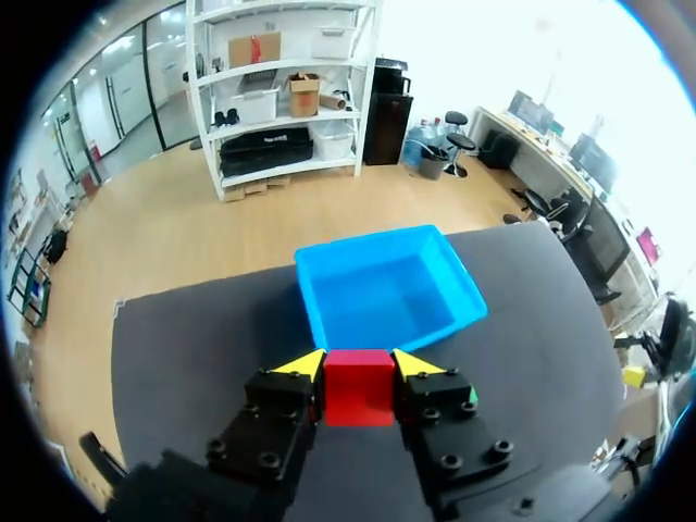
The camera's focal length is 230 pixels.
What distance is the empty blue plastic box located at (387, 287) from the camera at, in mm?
359 millimetres

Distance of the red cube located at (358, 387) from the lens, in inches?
3.9 inches

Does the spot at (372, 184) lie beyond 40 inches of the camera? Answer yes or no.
yes

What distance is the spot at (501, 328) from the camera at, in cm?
33.7 centimetres

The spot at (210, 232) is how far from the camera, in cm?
129.8 centimetres

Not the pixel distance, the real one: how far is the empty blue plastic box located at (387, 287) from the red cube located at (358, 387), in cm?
26.6 centimetres

